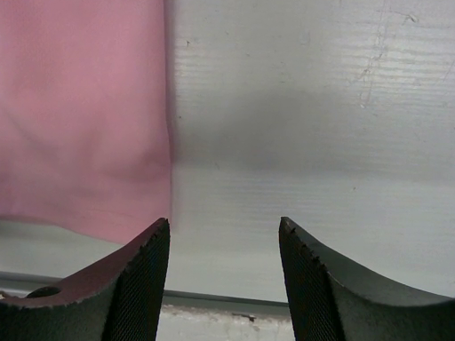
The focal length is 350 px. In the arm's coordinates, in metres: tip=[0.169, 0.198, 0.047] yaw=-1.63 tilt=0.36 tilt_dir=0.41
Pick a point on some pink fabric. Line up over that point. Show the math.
Pink fabric: pixel (52, 133)
Where the gripper would land: (239, 170)
Error right in the picture: about -0.099 m
Error up in the picture: about 0.017 m
Picture right, in the arm's axes = (cos(yaw), sin(yaw)) = (cos(-1.63), sin(-1.63)) = (-0.059, -0.998)
Picture up, in the arm's axes = (-sin(yaw), cos(yaw)) = (0.998, -0.059)
Move = error right * picture right + error up * picture up = -0.099 * (-0.059, -0.998) + 0.017 * (0.998, -0.059) = (0.023, 0.098) m
Target = tip + move = (0.169, 0.198) + (0.023, 0.098) = (0.192, 0.296) m
Distance to move = sqrt(0.023^2 + 0.098^2) = 0.101 m
Already lined up (within 0.02 m)? 0.101 >= 0.02, so no
